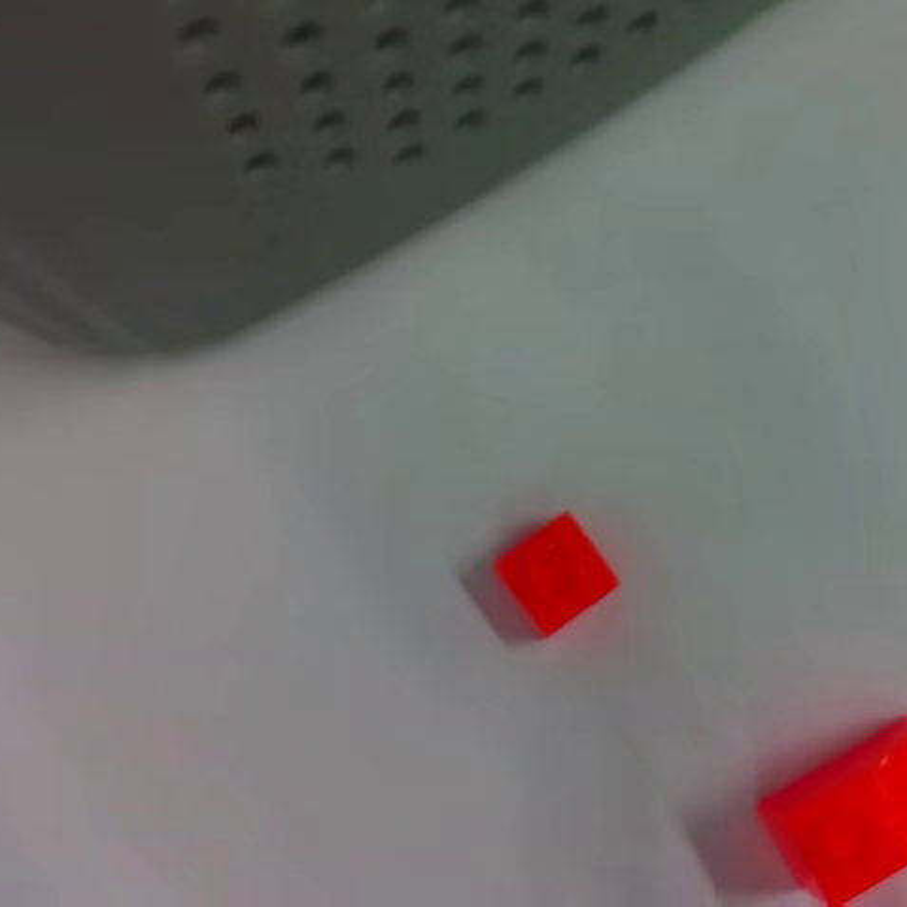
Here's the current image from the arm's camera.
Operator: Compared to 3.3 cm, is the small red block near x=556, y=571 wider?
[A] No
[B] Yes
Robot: A
